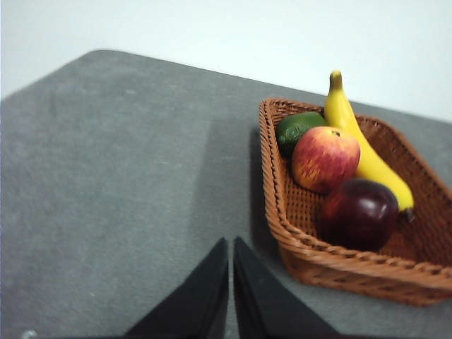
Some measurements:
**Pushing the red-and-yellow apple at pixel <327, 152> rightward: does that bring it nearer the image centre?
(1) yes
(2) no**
(2)

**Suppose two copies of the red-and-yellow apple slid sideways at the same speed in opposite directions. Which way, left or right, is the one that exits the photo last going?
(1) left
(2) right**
(1)

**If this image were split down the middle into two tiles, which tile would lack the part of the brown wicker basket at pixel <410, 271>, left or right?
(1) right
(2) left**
(2)

